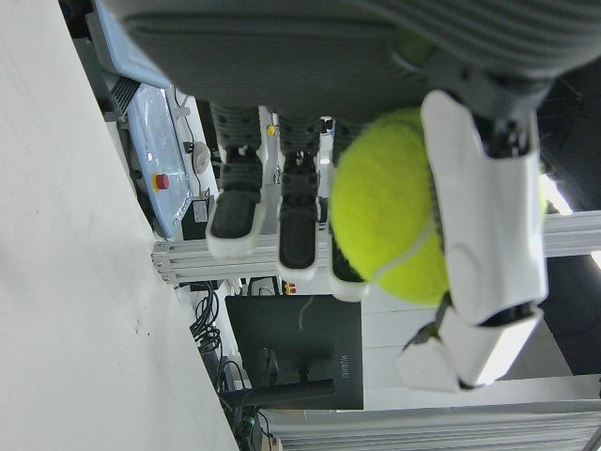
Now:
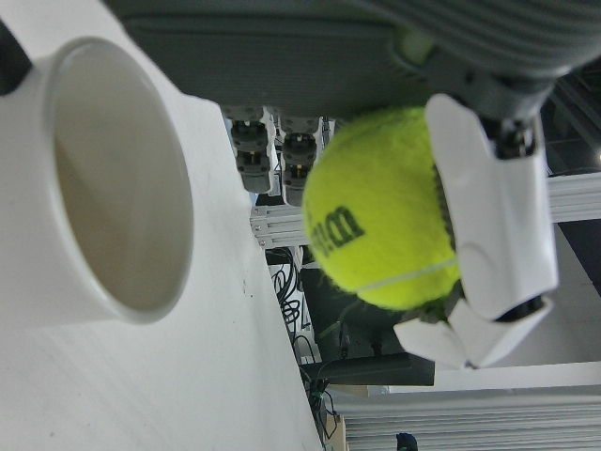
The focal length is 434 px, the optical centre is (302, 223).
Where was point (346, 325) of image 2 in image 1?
[274, 352]
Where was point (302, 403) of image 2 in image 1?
[222, 433]
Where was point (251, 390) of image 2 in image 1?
[141, 432]
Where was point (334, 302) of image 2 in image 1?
[260, 329]
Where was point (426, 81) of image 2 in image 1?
on the gripper
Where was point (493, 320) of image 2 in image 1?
on the gripper
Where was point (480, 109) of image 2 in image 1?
on the gripper
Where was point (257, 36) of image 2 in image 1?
on the gripper
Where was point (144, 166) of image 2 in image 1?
out of view
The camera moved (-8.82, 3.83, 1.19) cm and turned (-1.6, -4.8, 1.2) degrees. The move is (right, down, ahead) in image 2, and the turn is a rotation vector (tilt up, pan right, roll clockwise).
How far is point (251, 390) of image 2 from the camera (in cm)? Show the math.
In image 1: (141, 432)
Lens distortion: small
Without the rotation = (141, 432) rotated by (1.6, 4.8, -1.2) degrees = (187, 415)
Parallax in x = 187 - 251 = -64 px
Pixels from centre = 187 - 302 = -115 px
Depth = (focal length × move right - pixels from centre × move ahead) / parallax = (434 × (-8.82) - (-115) × 1.19) / (-64) = (-3827.88 - (-136.85)) / (-64) = -3691.03 / (-64) = 57.7 cm
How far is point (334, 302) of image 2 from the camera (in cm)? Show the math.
In image 1: (260, 329)
Lens distortion: small
Without the rotation = (260, 329) rotated by (1.6, 4.8, -1.2) degrees = (299, 316)
Parallax in x = 299 - 334 = -35 px
Pixels from centre = 299 - 302 = -3 px
Depth = (focal length × move right - pixels from centre × move ahead) / parallax = (434 × (-8.82) - (-3) × 1.19) / (-35) = (-3827.88 - (-3.57)) / (-35) = -3824.31 / (-35) = 109.3 cm
